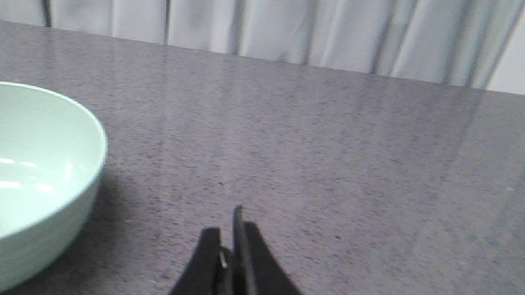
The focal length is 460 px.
Query: Relative to where the hand is now, is the bowl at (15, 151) left or right? Tell me briefly.
Result: Pretty sure it's left.
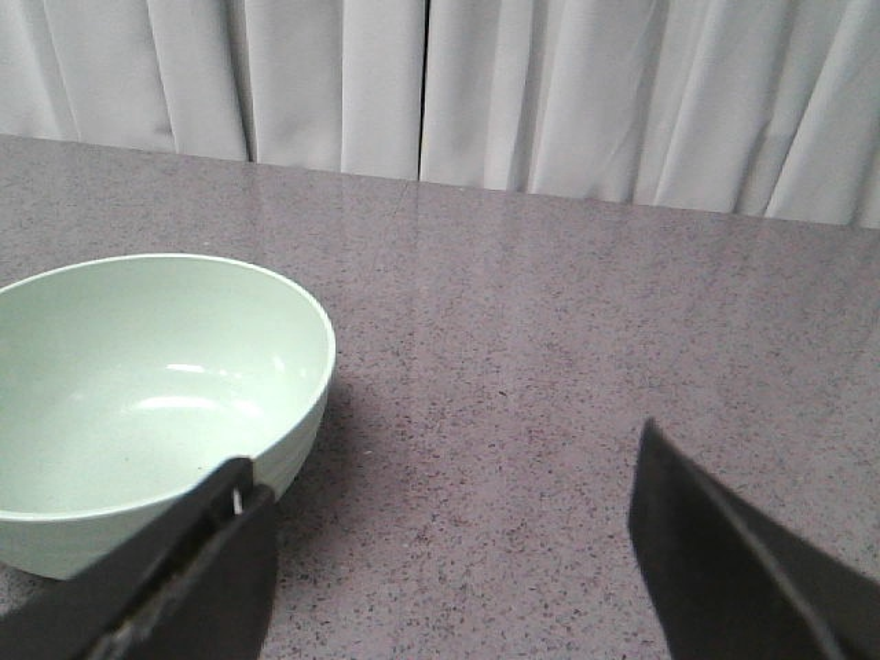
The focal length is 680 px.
Query: Relative to where the hand is now, is the bowl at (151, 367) left or right? Tell me briefly.
Result: Pretty sure it's left.
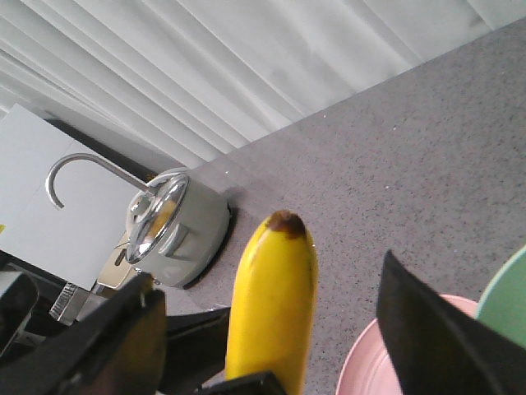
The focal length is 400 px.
Query: Relative to where the hand is now, is the pink plate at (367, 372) left or right? Tell me briefly.
Result: Pretty sure it's right.
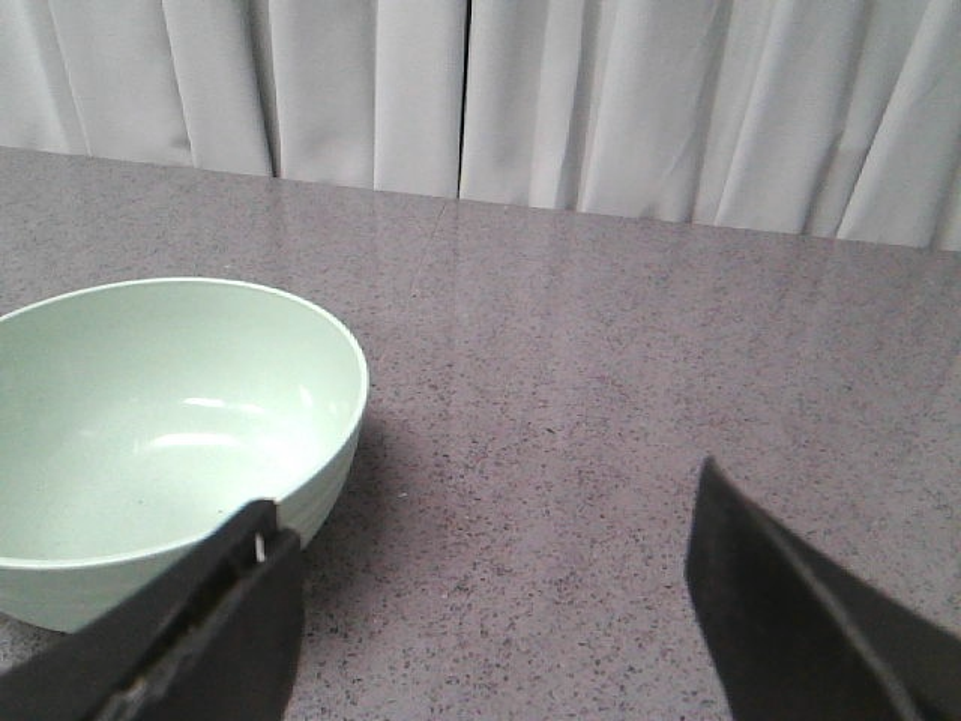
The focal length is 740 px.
Query: Relative to where the hand is now, is the bowl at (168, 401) left or right? Tell me briefly.
Result: Pretty sure it's left.
